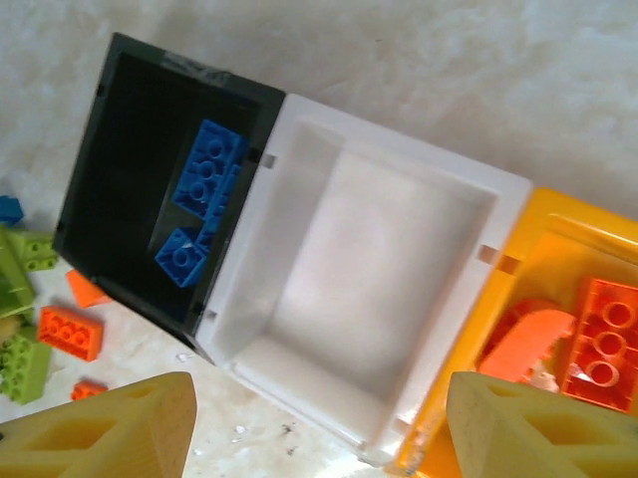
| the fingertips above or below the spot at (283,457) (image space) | above |
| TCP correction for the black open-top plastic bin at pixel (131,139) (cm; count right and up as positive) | -11.9, 2.4 |
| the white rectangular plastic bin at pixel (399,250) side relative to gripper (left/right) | right |
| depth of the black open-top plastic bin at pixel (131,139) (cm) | 24.7 |
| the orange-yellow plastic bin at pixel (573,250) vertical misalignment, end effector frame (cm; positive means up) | -2.8 |
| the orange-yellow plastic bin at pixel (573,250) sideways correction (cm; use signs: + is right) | 14.5 |
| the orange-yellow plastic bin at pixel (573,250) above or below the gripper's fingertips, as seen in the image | above |
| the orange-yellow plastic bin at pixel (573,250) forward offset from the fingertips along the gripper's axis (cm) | 12.9 |
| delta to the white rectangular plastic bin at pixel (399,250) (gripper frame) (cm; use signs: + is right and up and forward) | 5.2, -4.2, 15.7 |
